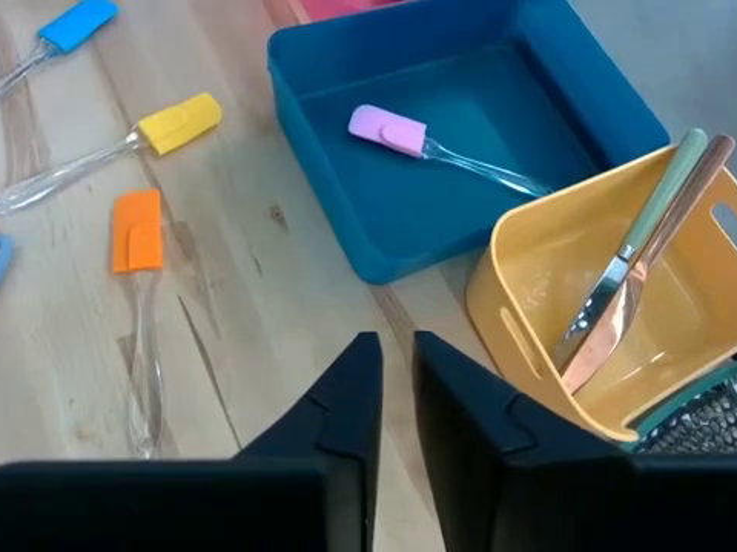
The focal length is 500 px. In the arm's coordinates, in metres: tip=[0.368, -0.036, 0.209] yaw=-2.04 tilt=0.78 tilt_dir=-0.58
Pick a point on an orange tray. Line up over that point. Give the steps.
Orange tray: at (667, 308)
Where the gripper would land: (332, 442)
Offset right in the picture ~ 0.256 m
Offset up in the picture ~ 0.103 m
Picture right, in the arm's axes = (cos(yaw), sin(yaw)) = (cos(-2.04), sin(-2.04)) = (-0.452, -0.892)
Picture up, in the arm's axes = (-sin(yaw), cos(yaw)) = (0.892, -0.452)
Move = offset right * picture right + offset up * picture up = 0.256 * (-0.452, -0.892) + 0.103 * (0.892, -0.452) = (-0.024, -0.275) m
Goal = tip + move = (0.368, -0.036) + (-0.024, -0.275) = (0.344, -0.311) m
Distance to move = sqrt((-0.024)**2 + (-0.275)**2) = 0.276 m
Lined up before the move (within 0.02 m)? 0.276 >= 0.02, so no
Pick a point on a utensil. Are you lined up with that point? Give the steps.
Utensil: at (660, 203)
Where the gripper would land: (332, 442)
Offset right in the picture ~ 0.213 m
Offset up in the picture ~ 0.152 m
Picture right, in the arm's axes = (cos(yaw), sin(yaw)) = (cos(-2.04), sin(-2.04)) = (-0.452, -0.892)
Picture up, in the arm's axes = (-sin(yaw), cos(yaw)) = (0.892, -0.452)
Move = offset right * picture right + offset up * picture up = 0.213 * (-0.452, -0.892) + 0.152 * (0.892, -0.452) = (0.039, -0.259) m
Goal = tip + move = (0.368, -0.036) + (0.039, -0.259) = (0.407, -0.295) m
Distance to move = sqrt(0.039**2 + (-0.259)**2) = 0.262 m
Lined up (within 0.02 m)? 0.262 >= 0.02, so no
